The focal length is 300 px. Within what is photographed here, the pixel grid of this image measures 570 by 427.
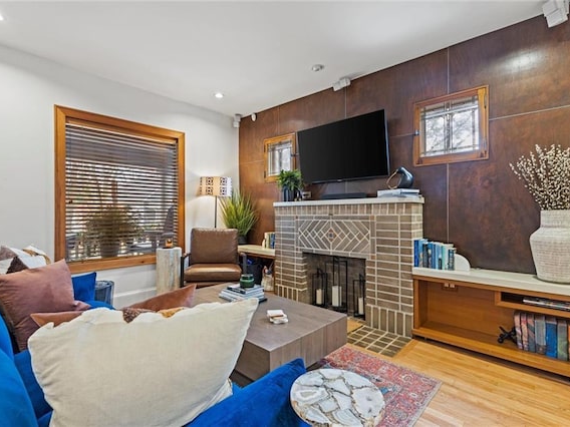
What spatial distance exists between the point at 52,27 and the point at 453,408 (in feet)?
13.6

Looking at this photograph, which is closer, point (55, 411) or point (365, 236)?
point (55, 411)

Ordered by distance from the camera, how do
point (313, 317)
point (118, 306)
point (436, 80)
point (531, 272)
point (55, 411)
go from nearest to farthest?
point (55, 411) → point (313, 317) → point (531, 272) → point (436, 80) → point (118, 306)

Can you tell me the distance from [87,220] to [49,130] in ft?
3.37

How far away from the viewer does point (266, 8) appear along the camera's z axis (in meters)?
2.30

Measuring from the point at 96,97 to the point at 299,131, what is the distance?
2460mm

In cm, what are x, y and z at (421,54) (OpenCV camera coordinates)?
(138, -160, 301)

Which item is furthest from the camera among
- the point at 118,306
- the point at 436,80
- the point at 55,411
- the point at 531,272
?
the point at 118,306

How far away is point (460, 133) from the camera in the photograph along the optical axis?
2817 mm

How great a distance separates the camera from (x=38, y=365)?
2.00ft

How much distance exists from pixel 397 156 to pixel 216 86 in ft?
7.79

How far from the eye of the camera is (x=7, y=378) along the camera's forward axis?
26.2 inches

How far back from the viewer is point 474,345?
2.42m

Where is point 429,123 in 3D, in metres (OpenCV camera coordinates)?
(1.45, -0.90, 3.00)

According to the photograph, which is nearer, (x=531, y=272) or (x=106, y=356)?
(x=106, y=356)

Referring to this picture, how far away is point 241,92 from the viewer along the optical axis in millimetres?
3934

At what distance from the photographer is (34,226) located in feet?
9.87

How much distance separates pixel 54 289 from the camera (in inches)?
60.2

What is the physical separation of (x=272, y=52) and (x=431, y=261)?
2.52m

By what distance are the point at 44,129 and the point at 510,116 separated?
4489 mm

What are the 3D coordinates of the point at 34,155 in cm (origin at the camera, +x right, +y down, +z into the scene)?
(-259, -60, 302)

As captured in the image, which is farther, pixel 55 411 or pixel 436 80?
pixel 436 80

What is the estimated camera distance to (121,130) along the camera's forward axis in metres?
3.66
